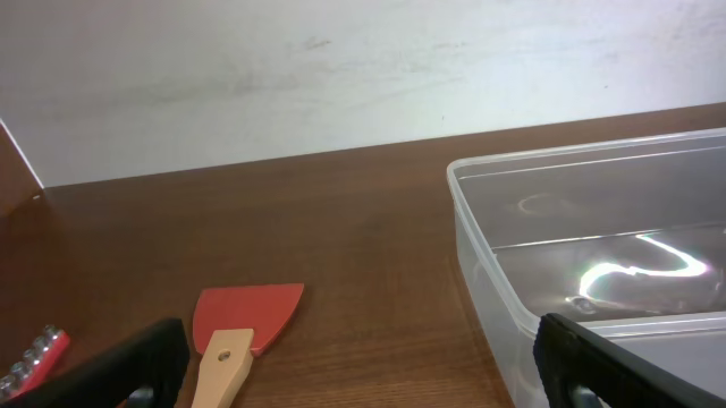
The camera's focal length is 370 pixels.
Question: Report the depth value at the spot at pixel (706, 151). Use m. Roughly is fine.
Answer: It's roughly 0.31 m from the lens.

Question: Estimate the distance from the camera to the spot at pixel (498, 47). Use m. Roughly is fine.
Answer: Roughly 0.55 m.

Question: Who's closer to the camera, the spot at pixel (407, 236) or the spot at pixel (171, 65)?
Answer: The spot at pixel (407, 236) is the nearer one.

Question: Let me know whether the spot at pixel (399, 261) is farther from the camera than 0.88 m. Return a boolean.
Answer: False

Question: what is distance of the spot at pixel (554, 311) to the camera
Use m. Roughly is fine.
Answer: Depth: 0.30 m.

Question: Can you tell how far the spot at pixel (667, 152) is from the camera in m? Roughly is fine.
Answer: The spot at pixel (667, 152) sits about 0.31 m away.

